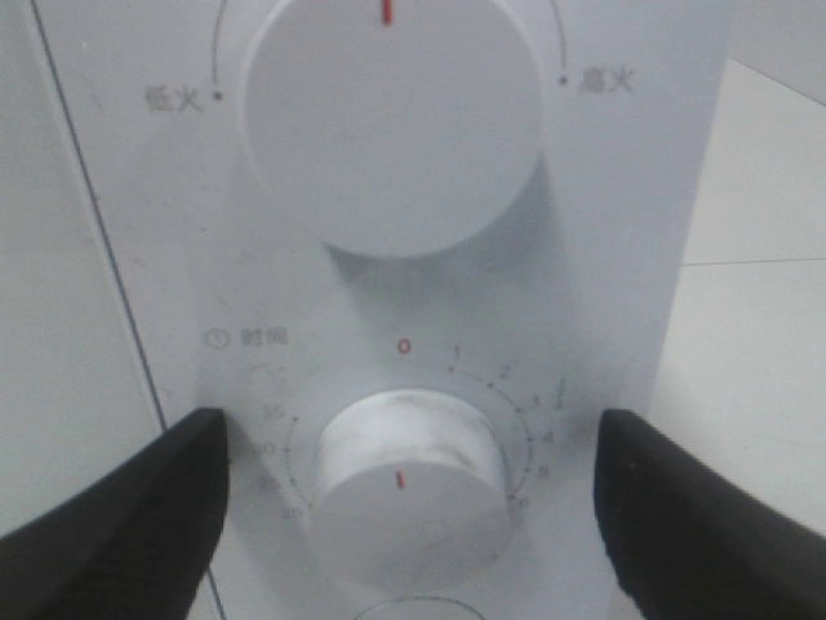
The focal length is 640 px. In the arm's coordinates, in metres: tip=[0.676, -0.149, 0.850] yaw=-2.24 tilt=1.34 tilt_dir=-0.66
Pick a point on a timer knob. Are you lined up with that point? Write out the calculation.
Timer knob: at (412, 481)
Where the gripper would land if it went straight down: (413, 452)
Error right in the picture ≈ 0.000 m
Error up in the picture ≈ -0.009 m
Picture right, in the arm's axes = (cos(yaw), sin(yaw)) = (cos(-2.24), sin(-2.24)) = (-0.620, -0.784)
Picture up, in the arm's axes = (-sin(yaw), cos(yaw)) = (0.784, -0.620)
Move = error right × picture right + error up × picture up = 0.000 × (-0.620, -0.784) + (-0.009) × (0.784, -0.620) = (-0.007, 0.006) m
Goal = tip + move = (0.676, -0.149) + (-0.007, 0.006) = (0.669, -0.143) m
Length of the move = √((-0.007)² + 0.006²) = 0.009 m
Lined up (within 0.02 m)? 0.009 < 0.02, so yes
